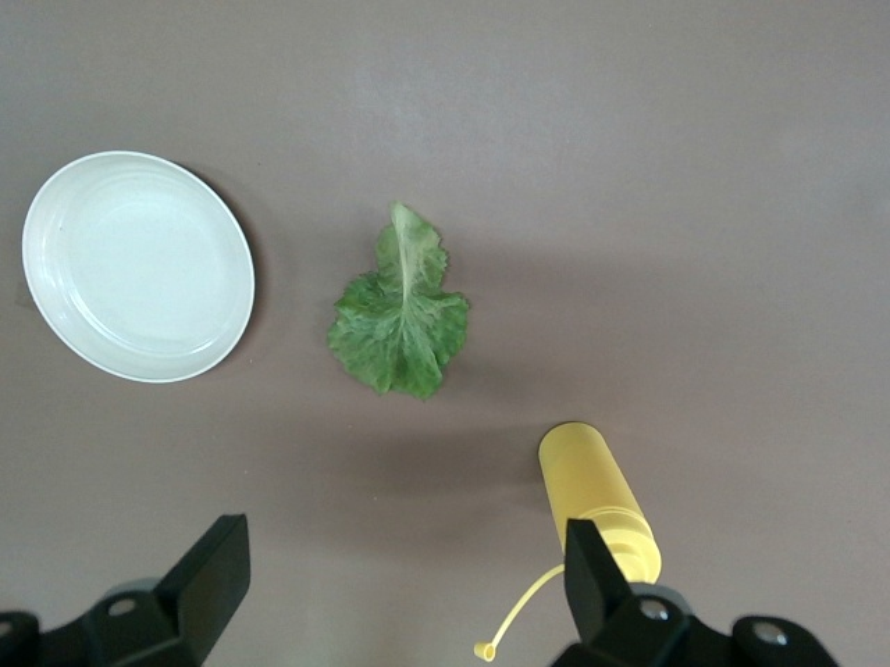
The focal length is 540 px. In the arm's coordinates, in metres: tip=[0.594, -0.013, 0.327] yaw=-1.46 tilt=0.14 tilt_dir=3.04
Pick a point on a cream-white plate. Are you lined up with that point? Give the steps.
Cream-white plate: pixel (136, 266)
Going straight down, the gripper lands at: (443, 313)
Gap right in the image ≈ -0.271 m
Gap up in the image ≈ 0.043 m
Image right, in the arm's axes = (cos(yaw), sin(yaw)) = (cos(-1.46), sin(-1.46)) = (0.111, -0.994)
Image up, in the arm's axes = (-sin(yaw), cos(yaw)) = (0.994, 0.111)
Move = gap right · image right + gap up · image up = -0.271 · (0.111, -0.994) + 0.043 · (0.994, 0.111) = (0.013, 0.274) m
Target = tip + move = (0.594, -0.013) + (0.013, 0.274) = (0.607, 0.261) m
Length of the move = √(0.013² + 0.274²) = 0.274 m
Lined up (within 0.02 m)? 0.274 ≥ 0.02, so no
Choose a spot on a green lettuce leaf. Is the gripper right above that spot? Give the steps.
Green lettuce leaf: pixel (401, 313)
Going straight down, the gripper lands at: (443, 313)
Gap right in the image ≈ -0.036 m
Gap up in the image ≈ 0.002 m
Image right, in the arm's axes = (cos(yaw), sin(yaw)) = (cos(-1.46), sin(-1.46)) = (0.111, -0.994)
Image up, in the arm's axes = (-sin(yaw), cos(yaw)) = (0.994, 0.111)
Move = gap right · image right + gap up · image up = -0.036 · (0.111, -0.994) + 0.002 · (0.994, 0.111) = (-0.002, 0.036) m
Target = tip + move = (0.594, -0.013) + (-0.002, 0.036) = (0.592, 0.023) m
Length of the move = √((-0.002)² + 0.036²) = 0.036 m
Lined up (within 0.02 m)? 0.036 ≥ 0.02, so no
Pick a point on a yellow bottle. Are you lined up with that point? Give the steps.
Yellow bottle: pixel (598, 502)
Going straight down, the gripper lands at: (443, 313)
Gap right in the image ≈ 0.111 m
Gap up in the image ≈ -0.108 m
Image right, in the arm's axes = (cos(yaw), sin(yaw)) = (cos(-1.46), sin(-1.46)) = (0.111, -0.994)
Image up, in the arm's axes = (-sin(yaw), cos(yaw)) = (0.994, 0.111)
Move = gap right · image right + gap up · image up = 0.111 · (0.111, -0.994) + (-0.108) · (0.994, 0.111) = (-0.095, -0.122) m
Target = tip + move = (0.594, -0.013) + (-0.095, -0.122) = (0.499, -0.135) m
Length of the move = √((-0.095)² + (-0.122)²) = 0.155 m
Lined up (within 0.02 m)? 0.155 ≥ 0.02, so no
